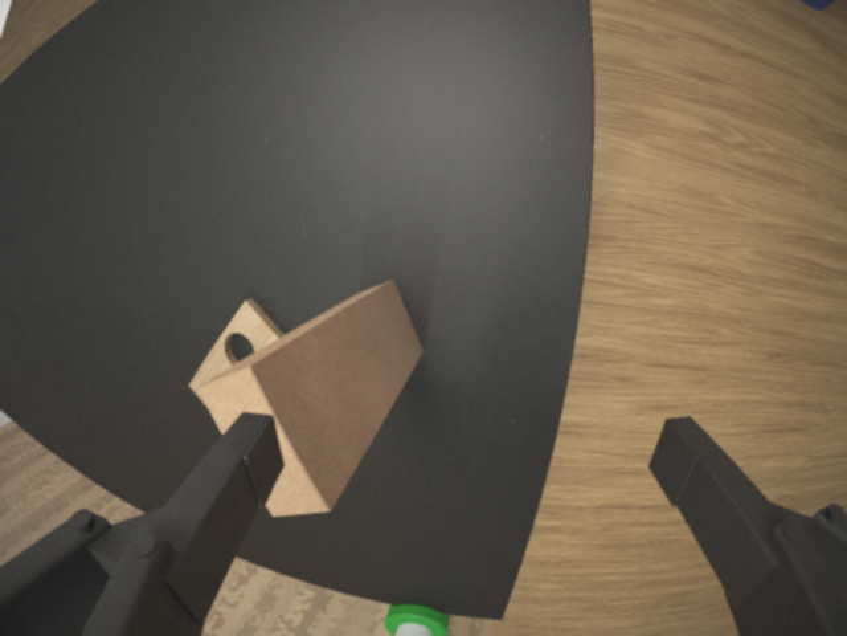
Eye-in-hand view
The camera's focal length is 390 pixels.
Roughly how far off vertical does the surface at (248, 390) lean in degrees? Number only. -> 90
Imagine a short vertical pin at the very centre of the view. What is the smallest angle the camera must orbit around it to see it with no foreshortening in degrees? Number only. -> 72
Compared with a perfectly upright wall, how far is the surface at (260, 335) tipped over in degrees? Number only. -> 90
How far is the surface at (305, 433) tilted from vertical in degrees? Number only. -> 0
